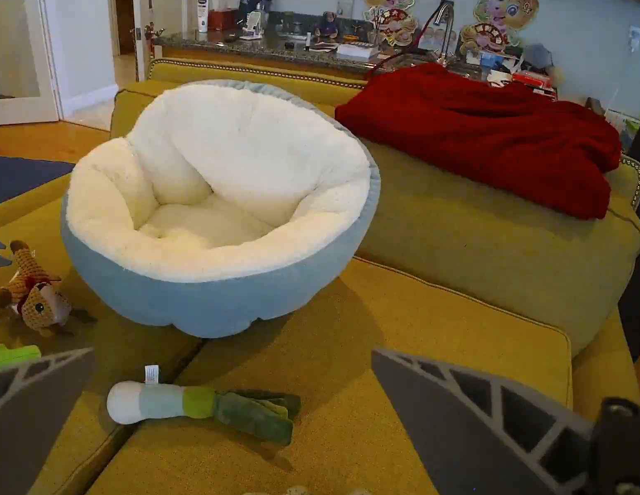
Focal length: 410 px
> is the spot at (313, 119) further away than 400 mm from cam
Yes.
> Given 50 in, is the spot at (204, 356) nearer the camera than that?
Yes.
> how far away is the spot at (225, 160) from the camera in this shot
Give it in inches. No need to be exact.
About 25 in.
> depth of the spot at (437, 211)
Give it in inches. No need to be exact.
About 33 in.
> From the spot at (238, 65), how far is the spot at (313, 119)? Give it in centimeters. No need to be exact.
About 71 cm.
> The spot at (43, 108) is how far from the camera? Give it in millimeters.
About 3043 mm.
